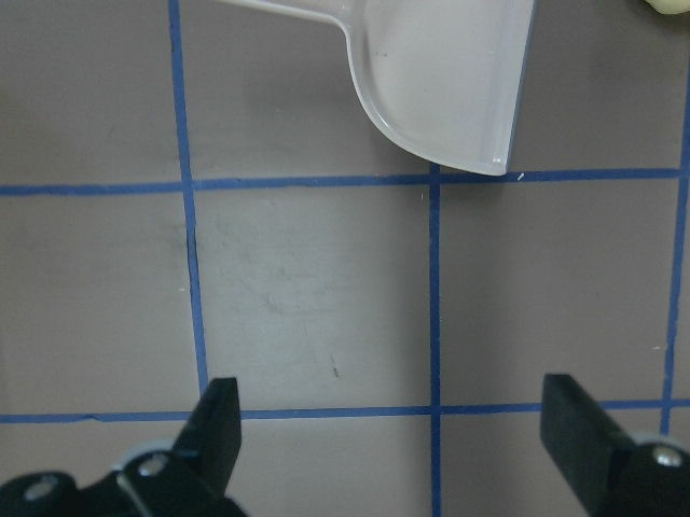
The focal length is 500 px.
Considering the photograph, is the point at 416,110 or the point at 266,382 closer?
the point at 416,110

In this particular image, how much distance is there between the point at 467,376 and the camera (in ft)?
1.694

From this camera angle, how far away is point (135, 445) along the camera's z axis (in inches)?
20.85

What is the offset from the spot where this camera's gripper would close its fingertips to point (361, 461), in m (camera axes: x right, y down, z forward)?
(-0.003, 0.178, 0.373)

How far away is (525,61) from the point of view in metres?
0.463

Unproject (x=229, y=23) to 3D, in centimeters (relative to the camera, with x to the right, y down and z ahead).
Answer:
(-11.4, -21.5, 46.2)

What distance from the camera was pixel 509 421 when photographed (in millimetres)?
524

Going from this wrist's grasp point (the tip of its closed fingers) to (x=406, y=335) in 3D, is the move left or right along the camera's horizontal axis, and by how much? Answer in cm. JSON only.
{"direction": "right", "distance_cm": 4.2}

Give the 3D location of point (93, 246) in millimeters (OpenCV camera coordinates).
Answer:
(-257, -11, 497)

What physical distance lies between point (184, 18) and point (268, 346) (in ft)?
1.053

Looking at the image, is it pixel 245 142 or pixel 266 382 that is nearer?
pixel 245 142

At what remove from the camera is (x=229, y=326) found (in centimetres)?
51.0

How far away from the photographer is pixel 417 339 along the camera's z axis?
1.674 feet

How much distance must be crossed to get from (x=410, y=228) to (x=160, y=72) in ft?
0.909

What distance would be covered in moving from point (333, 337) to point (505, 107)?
0.277m

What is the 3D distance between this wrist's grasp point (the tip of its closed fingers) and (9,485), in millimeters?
101

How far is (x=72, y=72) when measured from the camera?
47.0cm

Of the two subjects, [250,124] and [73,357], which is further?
[73,357]

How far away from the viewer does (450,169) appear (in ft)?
1.584

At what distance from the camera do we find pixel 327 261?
0.498 meters

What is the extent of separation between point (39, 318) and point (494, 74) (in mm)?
506

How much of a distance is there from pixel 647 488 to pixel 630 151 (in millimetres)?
469

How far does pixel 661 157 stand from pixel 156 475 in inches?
20.68

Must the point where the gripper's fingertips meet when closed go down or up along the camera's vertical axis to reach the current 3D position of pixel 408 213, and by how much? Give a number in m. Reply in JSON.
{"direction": "up", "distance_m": 0.081}

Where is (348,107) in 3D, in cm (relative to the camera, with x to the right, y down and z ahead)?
(-0.5, -14.1, 47.4)
